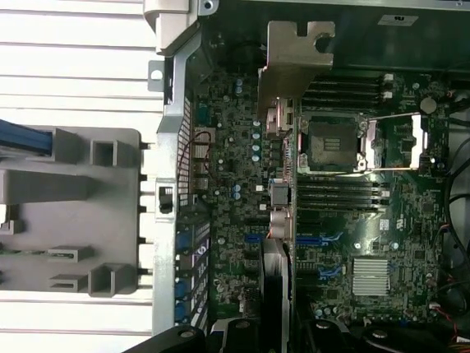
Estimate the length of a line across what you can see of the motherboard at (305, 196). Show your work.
Physical size ≈ 29.5 cm
Edge pixels: (198, 194), (441, 200)
Size in pixels = √((441 − 198)² + (200 − 194)²) = 243 px
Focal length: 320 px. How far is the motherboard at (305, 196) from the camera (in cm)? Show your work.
Depth = focal length × physical size ÷ size in pixels = 320 × 29.5 ÷ 243 = 38.8 cm
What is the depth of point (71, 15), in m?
0.399
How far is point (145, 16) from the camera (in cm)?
24.4
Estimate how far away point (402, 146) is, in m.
0.391
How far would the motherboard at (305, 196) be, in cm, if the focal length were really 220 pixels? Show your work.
Depth = focal length × physical size ÷ size in pixels = 220 × 29.5 ÷ 243 = 26.7 cm
